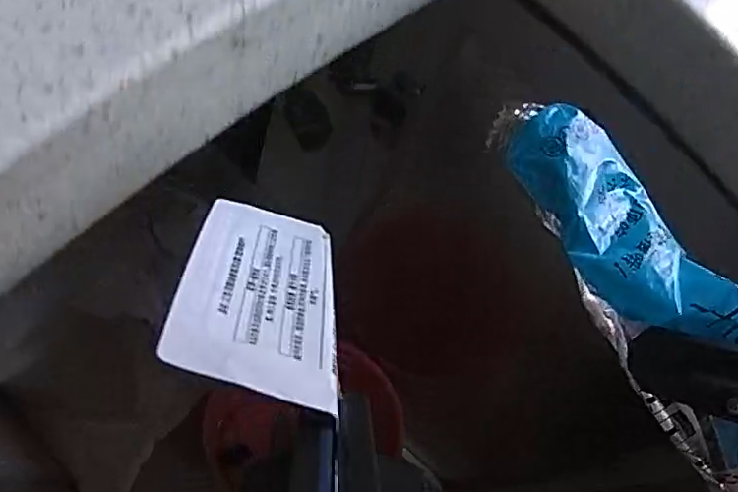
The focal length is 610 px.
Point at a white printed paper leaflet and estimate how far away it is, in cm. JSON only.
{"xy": [257, 308], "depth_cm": 11.7}
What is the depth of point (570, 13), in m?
0.225
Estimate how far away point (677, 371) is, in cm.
12.7
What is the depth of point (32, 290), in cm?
40.2
